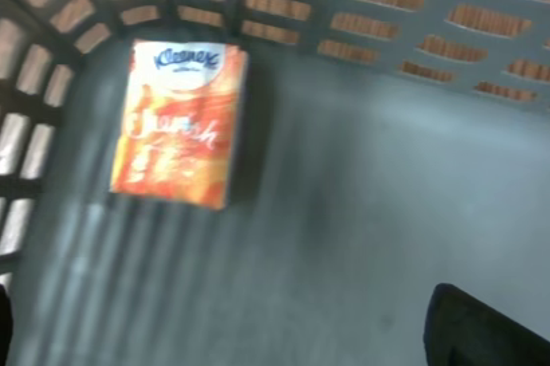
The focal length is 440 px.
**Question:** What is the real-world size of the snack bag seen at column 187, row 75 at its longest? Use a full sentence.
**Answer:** The estimated length of the snack bag seen at column 187, row 75 is 7.4cm.

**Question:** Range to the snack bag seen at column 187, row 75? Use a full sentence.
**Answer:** The snack bag seen at column 187, row 75 appears at a camera distance of 20.3cm.

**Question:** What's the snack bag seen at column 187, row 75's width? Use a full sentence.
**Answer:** In reality, the snack bag seen at column 187, row 75 is 5.2cm wide.

